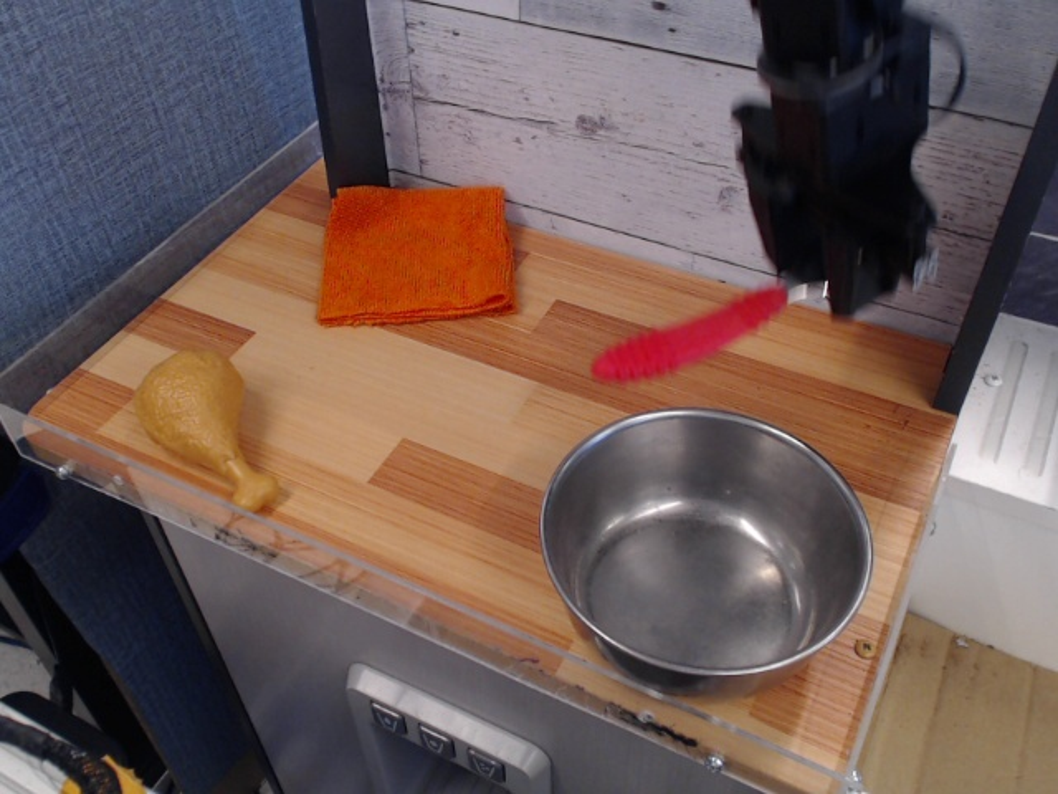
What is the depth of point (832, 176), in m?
0.354
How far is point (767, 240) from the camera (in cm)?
41.6
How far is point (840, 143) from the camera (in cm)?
34.5
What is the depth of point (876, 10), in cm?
30.8
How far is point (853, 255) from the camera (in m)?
0.361
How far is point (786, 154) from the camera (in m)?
0.368
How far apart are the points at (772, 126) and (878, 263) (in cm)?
6.8
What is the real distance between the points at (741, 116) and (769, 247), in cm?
5.6
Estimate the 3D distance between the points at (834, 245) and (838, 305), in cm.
3.3
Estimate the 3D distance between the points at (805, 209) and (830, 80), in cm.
7.5
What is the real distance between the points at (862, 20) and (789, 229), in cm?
10.4
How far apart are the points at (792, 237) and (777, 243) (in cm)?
0.8
